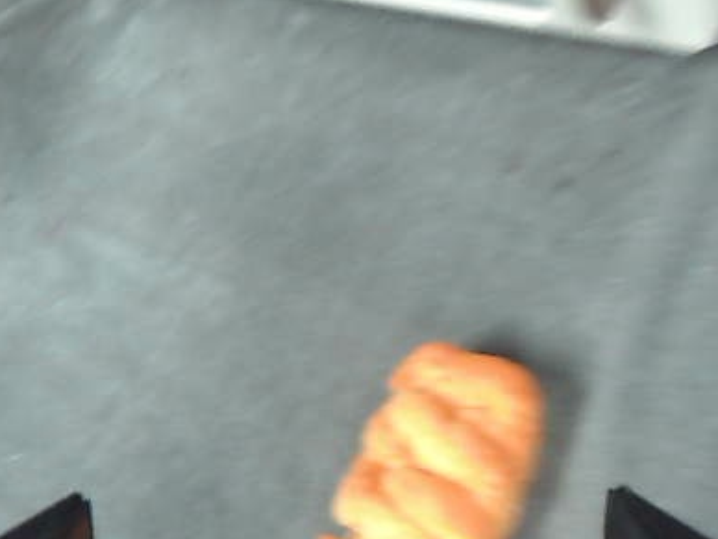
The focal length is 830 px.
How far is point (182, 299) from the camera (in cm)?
39.0
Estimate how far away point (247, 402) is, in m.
0.36
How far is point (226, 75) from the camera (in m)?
0.43
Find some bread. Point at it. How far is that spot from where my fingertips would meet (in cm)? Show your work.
Where the fingertips would meet: at (354, 518), depth ≈ 12.3 cm
Bread: at (435, 493), depth ≈ 27.6 cm
Ahead = object depth - fingertip depth = 27.6 - 12.3 = 15.3 cm
Right of the fingertips ≈ 2.8 cm
Down from the fingertips ≈ 2.9 cm
Total distance = √(ahead² + right² + down²) = √(15.3² + 2.8² + 2.9²) = 15.8 cm
